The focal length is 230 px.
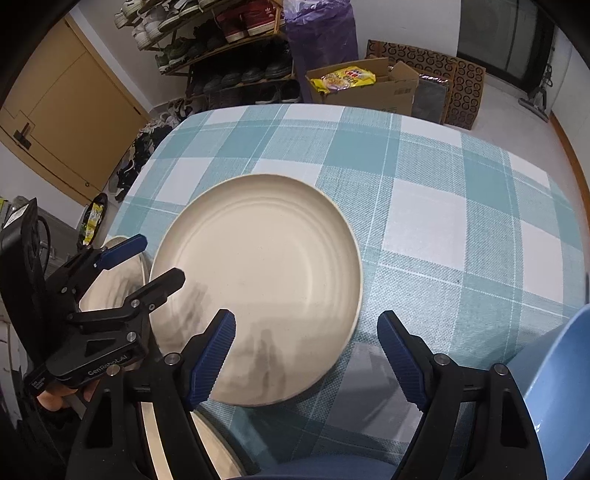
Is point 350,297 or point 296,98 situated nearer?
point 350,297

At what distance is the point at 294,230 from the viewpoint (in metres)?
0.193

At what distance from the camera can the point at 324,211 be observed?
0.179m

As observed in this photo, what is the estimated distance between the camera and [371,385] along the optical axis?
146 mm

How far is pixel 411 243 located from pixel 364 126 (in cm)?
15.2

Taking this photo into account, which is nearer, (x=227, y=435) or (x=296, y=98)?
(x=227, y=435)

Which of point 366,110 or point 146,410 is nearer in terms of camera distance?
point 146,410

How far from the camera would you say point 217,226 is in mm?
212

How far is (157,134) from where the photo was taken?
3.280 ft

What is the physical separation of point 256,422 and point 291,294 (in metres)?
0.119

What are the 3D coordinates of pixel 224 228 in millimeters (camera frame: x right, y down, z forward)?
(-79, -26, 210)

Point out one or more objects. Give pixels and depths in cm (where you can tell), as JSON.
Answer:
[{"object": "open cardboard box", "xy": [363, 94], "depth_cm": 49.9}, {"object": "blue bowl", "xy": [553, 384]}, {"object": "yellow snack packet", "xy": [347, 79], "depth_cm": 50.7}]

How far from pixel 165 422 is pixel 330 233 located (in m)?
0.160

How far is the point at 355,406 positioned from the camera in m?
0.142

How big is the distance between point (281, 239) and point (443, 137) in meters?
0.220

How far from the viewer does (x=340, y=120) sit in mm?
238

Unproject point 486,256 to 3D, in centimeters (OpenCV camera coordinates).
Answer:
(16.1, 0.1, 15.5)

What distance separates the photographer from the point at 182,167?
27.6 centimetres
